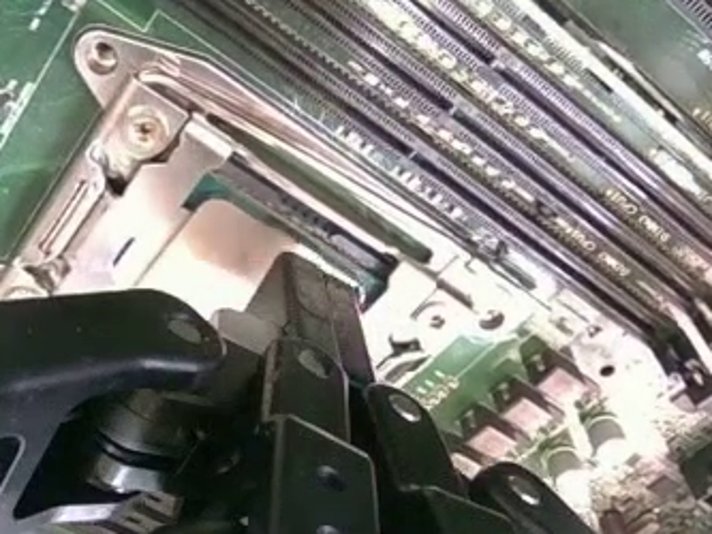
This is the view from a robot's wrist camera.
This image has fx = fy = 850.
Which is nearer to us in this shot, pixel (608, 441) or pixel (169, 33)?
pixel (169, 33)
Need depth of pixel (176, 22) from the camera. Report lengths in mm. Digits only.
145
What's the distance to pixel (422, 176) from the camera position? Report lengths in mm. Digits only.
162
